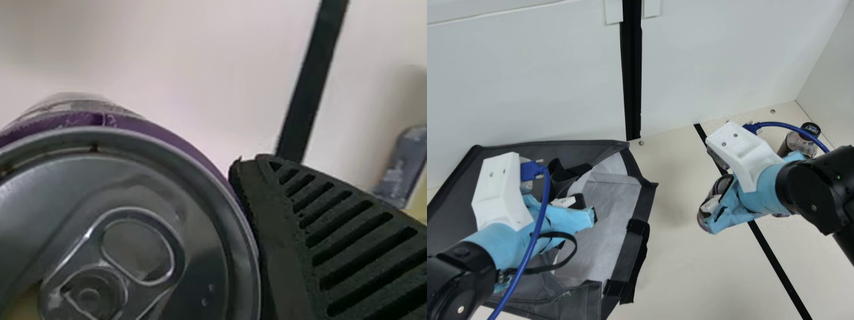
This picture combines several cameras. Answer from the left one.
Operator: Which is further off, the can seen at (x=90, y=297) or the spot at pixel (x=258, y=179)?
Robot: the spot at pixel (x=258, y=179)
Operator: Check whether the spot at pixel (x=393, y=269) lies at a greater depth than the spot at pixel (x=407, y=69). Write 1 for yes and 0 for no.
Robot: 0
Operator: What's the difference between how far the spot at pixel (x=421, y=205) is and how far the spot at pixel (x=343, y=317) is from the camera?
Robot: about 27.1cm
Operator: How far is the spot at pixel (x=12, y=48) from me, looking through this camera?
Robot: about 32.7cm
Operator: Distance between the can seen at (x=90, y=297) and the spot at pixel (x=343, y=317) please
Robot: about 3.7cm
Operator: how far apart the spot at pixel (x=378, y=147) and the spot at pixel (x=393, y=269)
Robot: about 31.7cm
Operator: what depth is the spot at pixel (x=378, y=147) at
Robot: about 39.4cm
